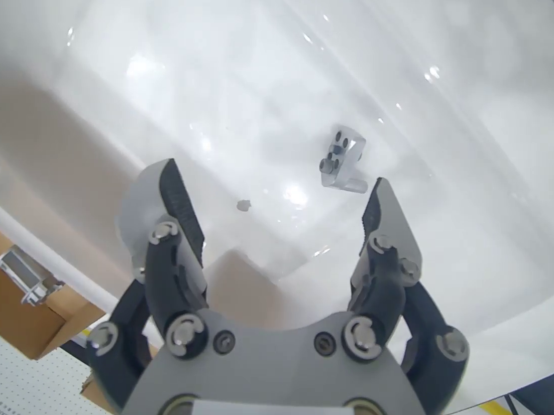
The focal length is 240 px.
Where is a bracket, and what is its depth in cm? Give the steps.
Location: (341, 155)
Edges: (343, 126), (343, 190)
Apparent span = 190 - 126 = 64 px
Actual span ~ 4.4 cm
Distance = focal length * actual span / apparent span = 240 * 4.4 / 64 = 16.5 cm
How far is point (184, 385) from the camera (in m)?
0.052
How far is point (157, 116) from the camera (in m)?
0.185
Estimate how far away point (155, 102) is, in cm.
18.0
